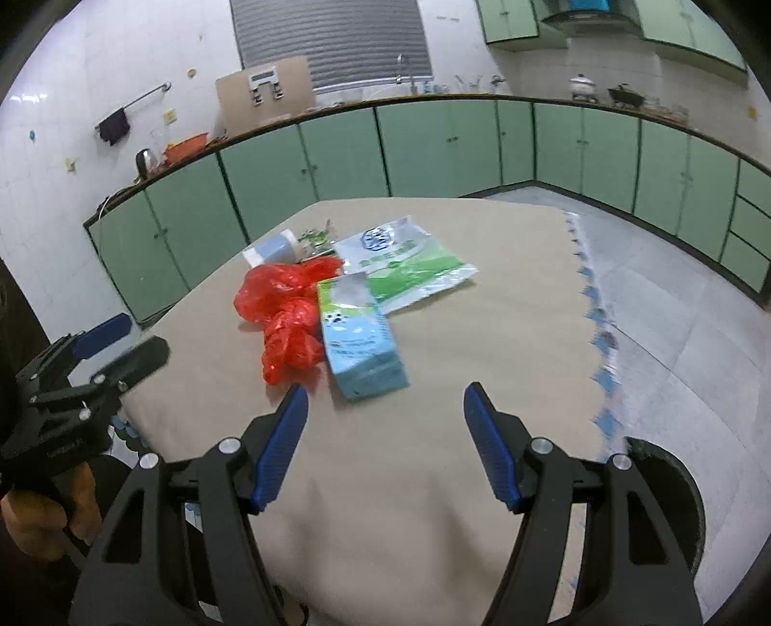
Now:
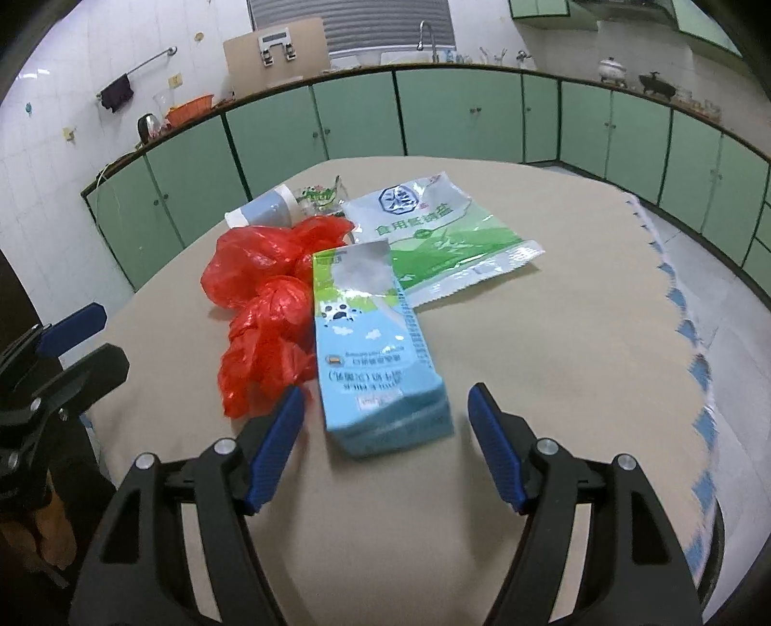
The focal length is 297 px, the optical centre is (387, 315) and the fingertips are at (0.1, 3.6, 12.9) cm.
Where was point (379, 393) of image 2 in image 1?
[361, 357]
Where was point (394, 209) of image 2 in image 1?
[373, 247]
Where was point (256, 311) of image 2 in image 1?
[283, 319]
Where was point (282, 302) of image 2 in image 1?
[300, 312]
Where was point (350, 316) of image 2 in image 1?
[343, 320]
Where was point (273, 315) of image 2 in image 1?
[296, 321]
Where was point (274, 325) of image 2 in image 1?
[297, 326]
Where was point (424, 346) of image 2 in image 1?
[390, 336]
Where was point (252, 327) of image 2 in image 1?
[283, 328]
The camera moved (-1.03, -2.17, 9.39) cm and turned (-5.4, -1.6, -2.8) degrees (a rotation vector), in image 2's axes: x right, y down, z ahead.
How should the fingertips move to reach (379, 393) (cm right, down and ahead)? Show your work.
Match in image 1: (361, 357)
Lens distortion: small
Corrected for the turn = (361, 357) rotated by (5.4, 1.6, 2.8) degrees = (368, 328)
Shift in y = 328 - 393 = -65 px
Pixels from centre = 328 - 315 = 13 px
Depth = (focal length * move down - pixels from centre * move ahead) / shift = (297 * (-2.17) - 13 * 9.39) / (-65) = (-644.49 - 122.07) / (-65) = -766.56 / (-65) = 11.8 cm
Right of the camera = (x - centre x) * depth / focal length = (379 - 387) * 11.8 / 297 = -0.3 cm
Down from the camera = (y - centre y) * depth / focal length = (393 - 315) * 11.8 / 297 = 3.1 cm
Offset = (right, down, depth) - fingertips = (-0.3, 3.1, 11.8) - (0.1, 3.6, 12.9) = (-0.4, -0.5, -1.1) cm
Would closing now pinch that exact spot? yes
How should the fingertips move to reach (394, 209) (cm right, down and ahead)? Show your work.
Match in image 1: (373, 247)
Lens distortion: small
Corrected for the turn = (373, 247) rotated by (5.4, 1.6, 2.8) degrees = (385, 216)
Shift in x = 385 - 394 = -9 px, too small to triangulate
Depth ≈ 27.8 cm
Right of the camera ≈ 0.7 cm
Down from the camera ≈ -10.4 cm
Offset = (right, down, depth) - fingertips = (0.7, -10.4, 27.8) - (0.1, 3.6, 12.9) = (0.6, -14.0, 14.9) cm
Would closing now pinch that exact spot? no
